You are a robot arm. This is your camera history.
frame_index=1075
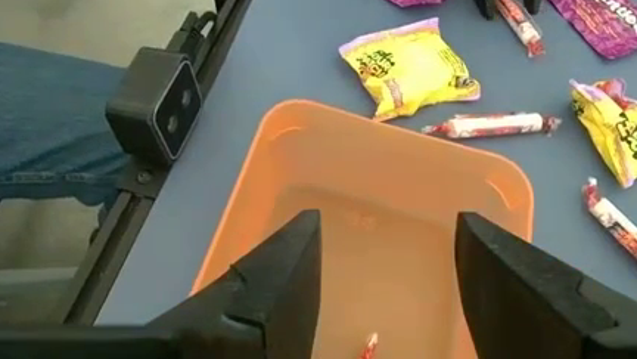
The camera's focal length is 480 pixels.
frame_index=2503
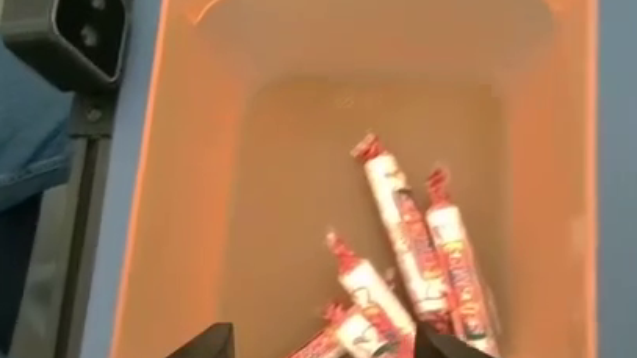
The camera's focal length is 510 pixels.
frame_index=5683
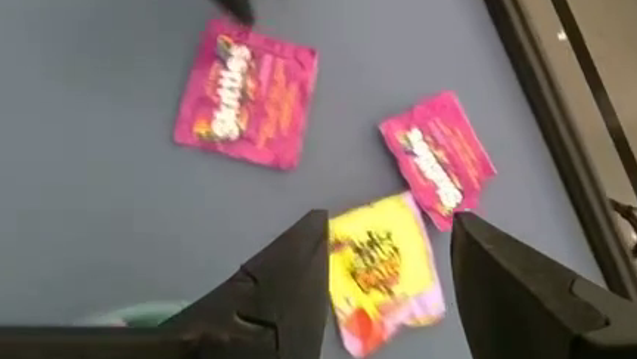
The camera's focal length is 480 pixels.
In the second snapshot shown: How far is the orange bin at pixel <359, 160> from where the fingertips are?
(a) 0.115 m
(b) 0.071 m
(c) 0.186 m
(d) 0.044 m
(a)
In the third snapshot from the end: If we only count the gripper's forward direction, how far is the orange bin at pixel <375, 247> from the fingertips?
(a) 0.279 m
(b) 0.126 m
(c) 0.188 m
(b)
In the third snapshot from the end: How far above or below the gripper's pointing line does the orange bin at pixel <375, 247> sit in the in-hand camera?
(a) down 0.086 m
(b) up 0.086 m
(a)
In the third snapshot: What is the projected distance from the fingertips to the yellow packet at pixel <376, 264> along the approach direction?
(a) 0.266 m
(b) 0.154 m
(b)
